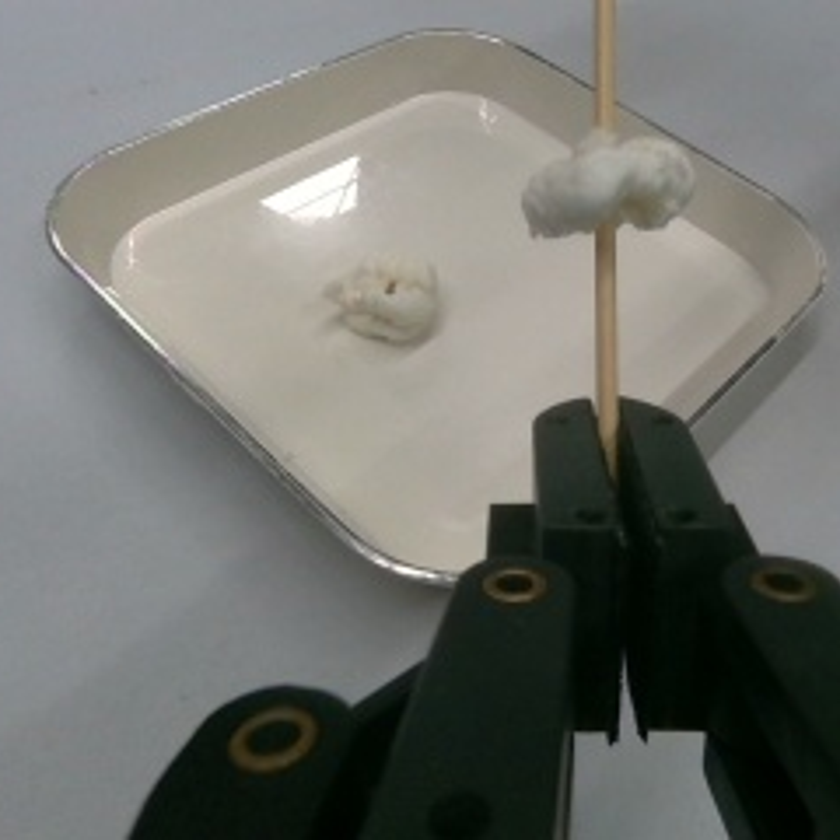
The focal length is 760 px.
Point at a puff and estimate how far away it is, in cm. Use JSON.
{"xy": [383, 302], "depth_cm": 17.5}
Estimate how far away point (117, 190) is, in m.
0.187
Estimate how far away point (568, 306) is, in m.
0.197
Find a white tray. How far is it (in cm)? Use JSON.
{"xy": [201, 120], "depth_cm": 19.7}
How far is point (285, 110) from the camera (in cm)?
21.3
